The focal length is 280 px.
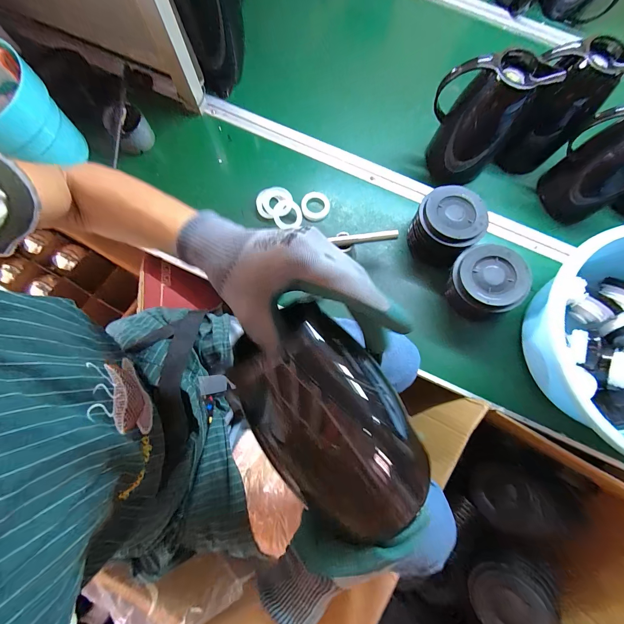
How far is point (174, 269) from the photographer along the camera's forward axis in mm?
580

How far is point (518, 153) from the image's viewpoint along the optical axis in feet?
1.927

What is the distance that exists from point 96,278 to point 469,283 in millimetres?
975

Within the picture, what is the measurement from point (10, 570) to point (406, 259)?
2.038ft

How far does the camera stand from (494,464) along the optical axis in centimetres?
61.2

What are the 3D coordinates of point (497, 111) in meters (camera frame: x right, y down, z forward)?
(0.320, -0.347, 0.491)

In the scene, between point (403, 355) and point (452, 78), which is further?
point (452, 78)

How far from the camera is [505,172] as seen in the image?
2.038ft

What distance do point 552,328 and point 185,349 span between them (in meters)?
0.599

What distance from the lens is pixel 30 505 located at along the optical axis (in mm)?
174

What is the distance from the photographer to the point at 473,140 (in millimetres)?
545

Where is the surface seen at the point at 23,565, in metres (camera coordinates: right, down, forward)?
(-0.169, 0.149, 0.167)

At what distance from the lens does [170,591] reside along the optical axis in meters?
0.469

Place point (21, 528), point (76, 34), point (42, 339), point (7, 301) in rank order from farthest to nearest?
point (76, 34) → point (42, 339) → point (7, 301) → point (21, 528)

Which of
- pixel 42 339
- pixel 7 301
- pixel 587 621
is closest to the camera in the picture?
pixel 7 301

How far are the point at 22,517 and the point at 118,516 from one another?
0.159 m

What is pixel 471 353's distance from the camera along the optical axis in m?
0.589

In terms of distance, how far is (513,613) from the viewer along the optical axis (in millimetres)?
481

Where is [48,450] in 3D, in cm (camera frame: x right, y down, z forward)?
(-17.3, 9.1, 18.6)

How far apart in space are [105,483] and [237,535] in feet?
0.795

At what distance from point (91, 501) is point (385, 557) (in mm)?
237

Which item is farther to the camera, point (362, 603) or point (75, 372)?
point (362, 603)
